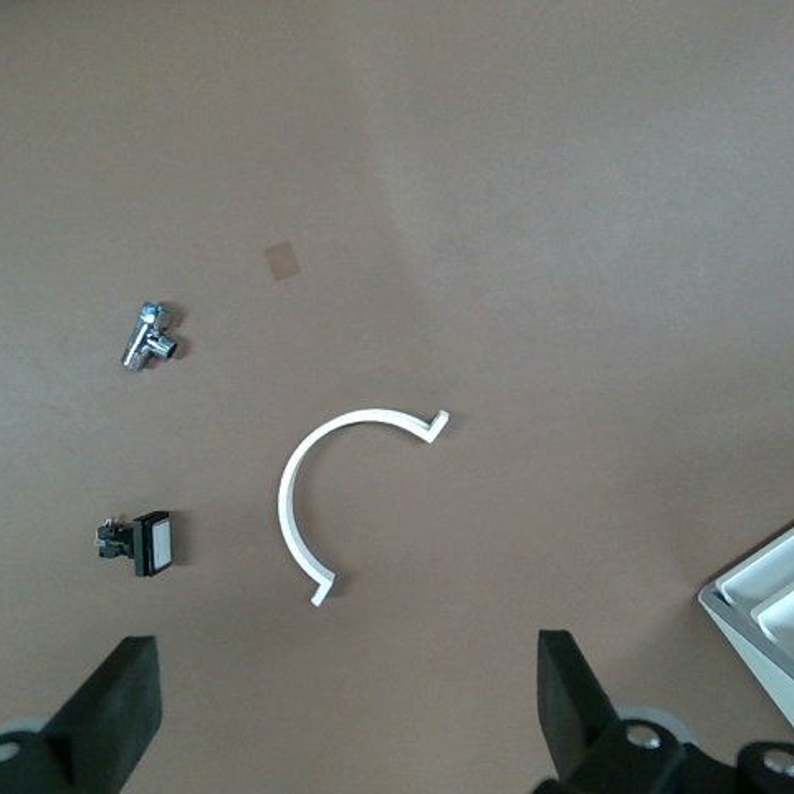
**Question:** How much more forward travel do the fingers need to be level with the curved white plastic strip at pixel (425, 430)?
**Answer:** approx. 37.4 cm

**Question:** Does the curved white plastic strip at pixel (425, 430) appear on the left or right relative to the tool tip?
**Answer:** right

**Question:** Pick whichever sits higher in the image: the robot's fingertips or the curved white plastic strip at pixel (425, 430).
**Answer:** the curved white plastic strip at pixel (425, 430)

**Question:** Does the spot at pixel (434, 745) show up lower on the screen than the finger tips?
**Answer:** yes

